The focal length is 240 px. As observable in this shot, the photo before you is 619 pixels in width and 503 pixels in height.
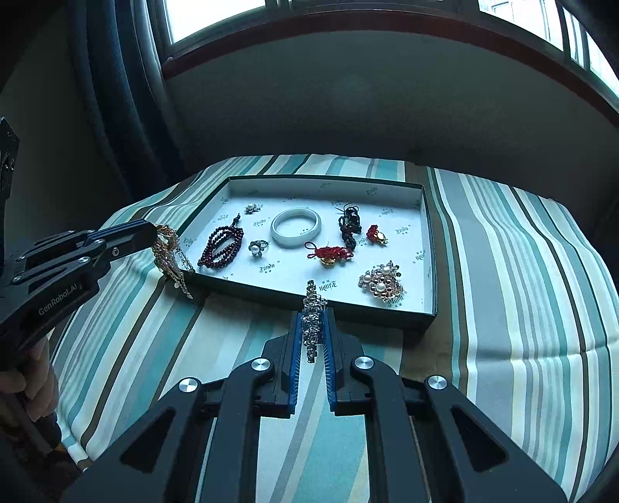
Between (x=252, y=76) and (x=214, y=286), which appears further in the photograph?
(x=252, y=76)

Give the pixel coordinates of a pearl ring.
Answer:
(257,247)

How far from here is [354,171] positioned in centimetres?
42.1

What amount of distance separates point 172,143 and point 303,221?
2.606 feet

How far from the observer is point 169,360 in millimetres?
207

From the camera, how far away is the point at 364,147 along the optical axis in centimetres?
68.0

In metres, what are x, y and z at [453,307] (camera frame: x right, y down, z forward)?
(0.147, 0.050, 0.212)

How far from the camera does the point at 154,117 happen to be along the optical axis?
2.050 feet

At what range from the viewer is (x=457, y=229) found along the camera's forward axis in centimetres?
28.8

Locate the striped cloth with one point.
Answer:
(522,271)

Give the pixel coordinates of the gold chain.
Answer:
[170, 259]

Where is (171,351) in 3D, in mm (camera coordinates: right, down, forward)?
(-157, 102, 214)

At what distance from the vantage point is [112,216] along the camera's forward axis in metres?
0.471

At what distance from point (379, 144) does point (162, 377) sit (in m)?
0.766

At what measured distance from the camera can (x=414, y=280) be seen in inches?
9.52

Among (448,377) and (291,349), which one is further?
(448,377)

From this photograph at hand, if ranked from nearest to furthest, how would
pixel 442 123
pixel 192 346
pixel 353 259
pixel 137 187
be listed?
1. pixel 192 346
2. pixel 353 259
3. pixel 442 123
4. pixel 137 187

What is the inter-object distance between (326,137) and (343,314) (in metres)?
0.651

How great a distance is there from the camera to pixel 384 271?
235 mm

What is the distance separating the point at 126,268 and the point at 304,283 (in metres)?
0.319
